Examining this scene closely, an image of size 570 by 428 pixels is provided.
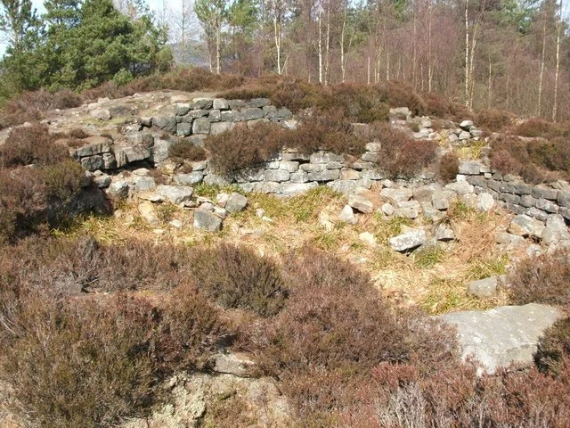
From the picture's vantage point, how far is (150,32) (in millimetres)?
18016

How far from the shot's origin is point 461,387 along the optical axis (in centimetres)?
271

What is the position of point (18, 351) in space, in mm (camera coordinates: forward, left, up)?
(2912, 1809, -933)

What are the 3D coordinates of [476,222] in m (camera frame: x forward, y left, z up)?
(7.68, -3.42, -0.15)

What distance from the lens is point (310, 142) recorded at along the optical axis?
353 inches

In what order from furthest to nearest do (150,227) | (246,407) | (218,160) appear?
(218,160) > (150,227) > (246,407)

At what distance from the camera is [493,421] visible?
239cm

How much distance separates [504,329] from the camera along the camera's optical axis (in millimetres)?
4277

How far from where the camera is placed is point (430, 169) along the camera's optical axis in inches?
361

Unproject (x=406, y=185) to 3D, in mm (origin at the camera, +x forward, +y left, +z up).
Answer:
(9016, -2553, 589)

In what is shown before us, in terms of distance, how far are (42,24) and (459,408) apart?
71.5ft

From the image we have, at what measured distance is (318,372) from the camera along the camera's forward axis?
3277mm

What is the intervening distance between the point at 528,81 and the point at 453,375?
1842 cm

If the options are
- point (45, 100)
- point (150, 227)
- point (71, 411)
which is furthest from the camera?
point (45, 100)

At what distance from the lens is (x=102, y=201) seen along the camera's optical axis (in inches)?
291

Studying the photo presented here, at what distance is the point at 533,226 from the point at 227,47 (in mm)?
19681

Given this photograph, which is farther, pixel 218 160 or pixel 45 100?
pixel 45 100

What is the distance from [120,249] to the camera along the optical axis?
5375 mm

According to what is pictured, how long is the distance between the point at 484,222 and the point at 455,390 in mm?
5651

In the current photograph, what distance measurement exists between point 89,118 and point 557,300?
30.2ft

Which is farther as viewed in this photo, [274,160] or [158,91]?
[158,91]

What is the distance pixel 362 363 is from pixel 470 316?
5.51 feet
